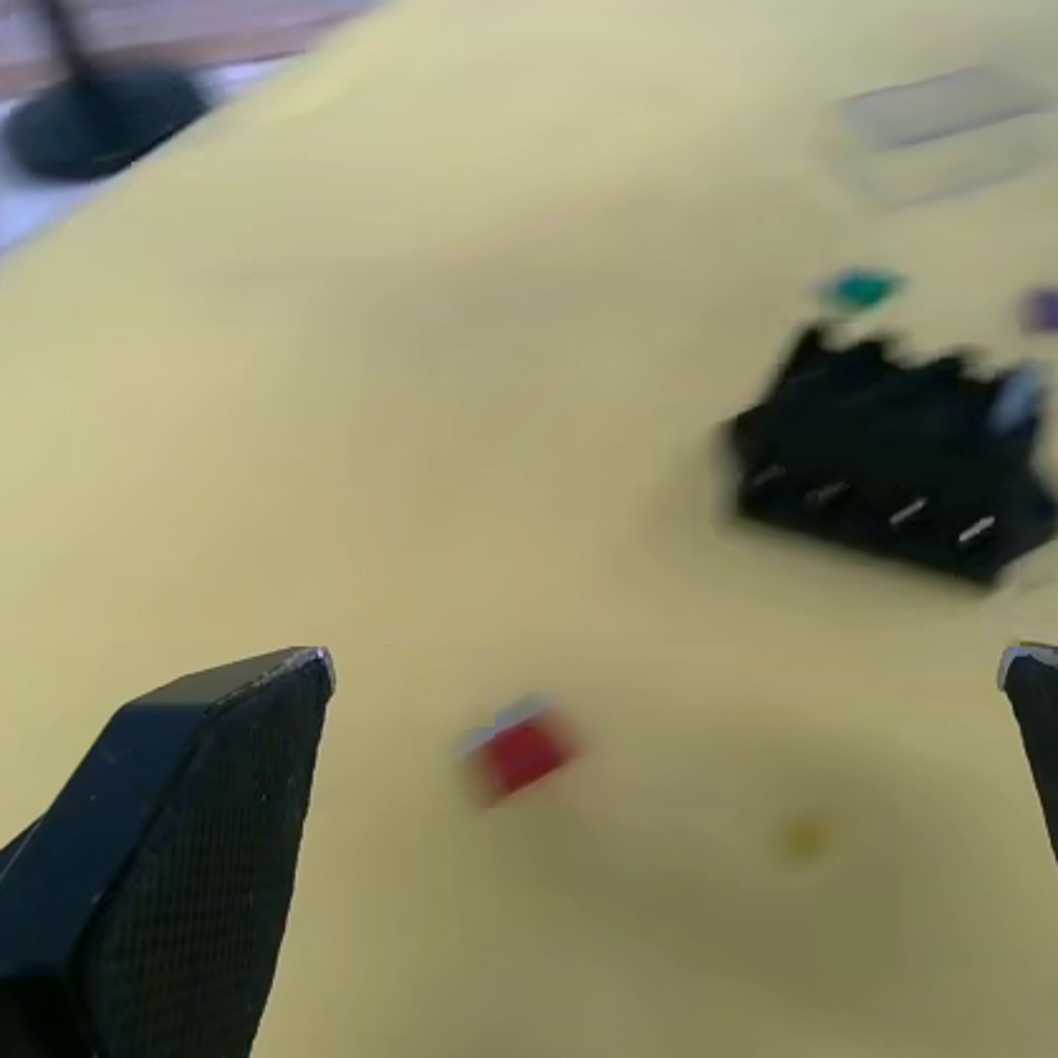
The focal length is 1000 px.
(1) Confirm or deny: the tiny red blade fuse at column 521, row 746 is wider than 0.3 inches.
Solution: yep
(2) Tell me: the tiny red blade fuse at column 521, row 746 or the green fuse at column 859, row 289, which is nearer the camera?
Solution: the tiny red blade fuse
